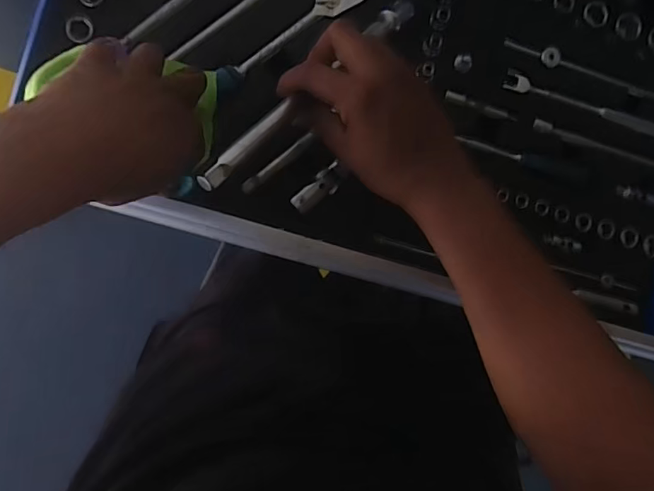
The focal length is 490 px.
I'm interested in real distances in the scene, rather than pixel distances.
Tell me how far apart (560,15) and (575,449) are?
0.374m

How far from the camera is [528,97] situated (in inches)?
17.81

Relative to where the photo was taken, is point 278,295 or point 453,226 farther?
point 278,295

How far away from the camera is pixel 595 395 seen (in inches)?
11.45

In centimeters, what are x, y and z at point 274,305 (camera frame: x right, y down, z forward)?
(-4.5, 5.2, 42.1)

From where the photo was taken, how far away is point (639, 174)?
0.461 m

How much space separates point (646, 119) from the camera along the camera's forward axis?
47.0 centimetres

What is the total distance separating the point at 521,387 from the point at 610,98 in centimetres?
30.9

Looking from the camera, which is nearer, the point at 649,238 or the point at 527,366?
the point at 527,366

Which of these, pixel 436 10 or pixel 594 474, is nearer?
pixel 594 474

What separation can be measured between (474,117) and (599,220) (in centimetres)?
15.0

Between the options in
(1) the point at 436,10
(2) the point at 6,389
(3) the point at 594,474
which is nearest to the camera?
(3) the point at 594,474

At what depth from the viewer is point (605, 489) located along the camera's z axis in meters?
0.284

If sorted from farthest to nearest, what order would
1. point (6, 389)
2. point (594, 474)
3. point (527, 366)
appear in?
point (6, 389) > point (527, 366) > point (594, 474)

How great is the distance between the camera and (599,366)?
0.295 meters

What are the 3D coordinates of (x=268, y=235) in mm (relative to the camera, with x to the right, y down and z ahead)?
(-48, -8, 401)

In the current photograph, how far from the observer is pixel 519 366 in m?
0.327

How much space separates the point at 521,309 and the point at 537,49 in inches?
10.65

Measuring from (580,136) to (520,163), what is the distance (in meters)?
0.063

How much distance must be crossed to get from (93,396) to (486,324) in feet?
1.111

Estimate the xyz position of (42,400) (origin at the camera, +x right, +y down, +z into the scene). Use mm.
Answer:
(-230, 125, 397)

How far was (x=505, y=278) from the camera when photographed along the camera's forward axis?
320 millimetres

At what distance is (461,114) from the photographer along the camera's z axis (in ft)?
1.446
